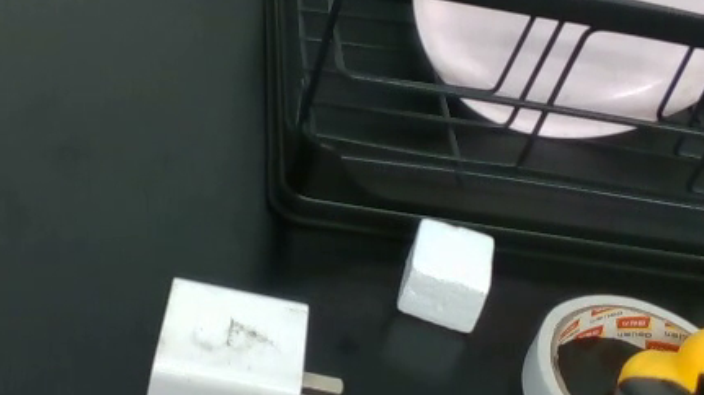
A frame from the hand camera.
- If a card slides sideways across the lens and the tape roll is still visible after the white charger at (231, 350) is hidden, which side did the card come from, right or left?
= left
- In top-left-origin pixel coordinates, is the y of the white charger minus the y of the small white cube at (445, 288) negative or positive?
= positive
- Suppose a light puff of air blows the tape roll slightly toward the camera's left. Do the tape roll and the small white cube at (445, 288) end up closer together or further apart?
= closer together
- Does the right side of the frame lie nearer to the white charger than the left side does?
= no
